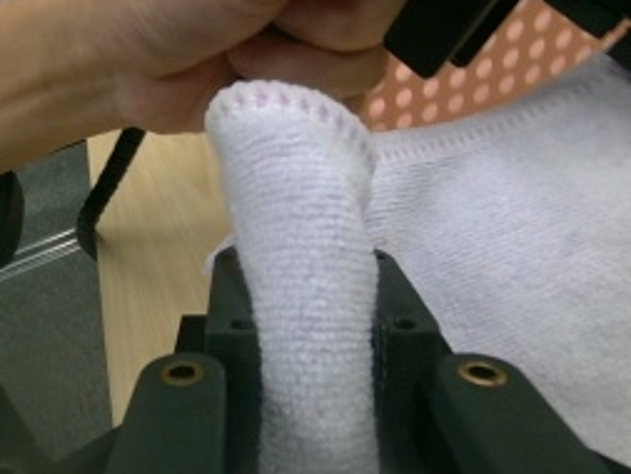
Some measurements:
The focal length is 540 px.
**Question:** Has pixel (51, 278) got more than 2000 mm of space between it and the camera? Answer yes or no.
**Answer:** no

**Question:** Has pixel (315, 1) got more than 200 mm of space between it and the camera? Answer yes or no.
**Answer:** no

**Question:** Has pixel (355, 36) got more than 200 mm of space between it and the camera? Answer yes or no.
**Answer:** no

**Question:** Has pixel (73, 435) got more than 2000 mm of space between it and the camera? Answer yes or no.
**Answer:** no

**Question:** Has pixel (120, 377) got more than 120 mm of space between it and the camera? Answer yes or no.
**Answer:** yes

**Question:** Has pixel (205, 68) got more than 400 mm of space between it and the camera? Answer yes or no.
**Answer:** no

